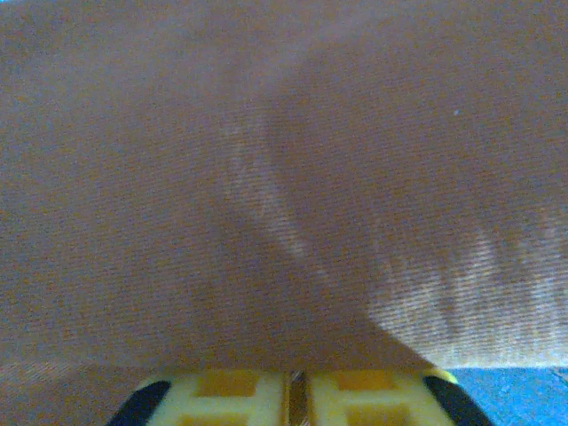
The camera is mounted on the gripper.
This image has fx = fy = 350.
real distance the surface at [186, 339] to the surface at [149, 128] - 1.8 inches
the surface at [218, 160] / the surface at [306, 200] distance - 0.8 inches
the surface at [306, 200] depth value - 2.6 inches
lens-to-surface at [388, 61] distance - 3.0 inches
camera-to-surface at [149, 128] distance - 3.0 inches
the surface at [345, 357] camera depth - 2.5 inches
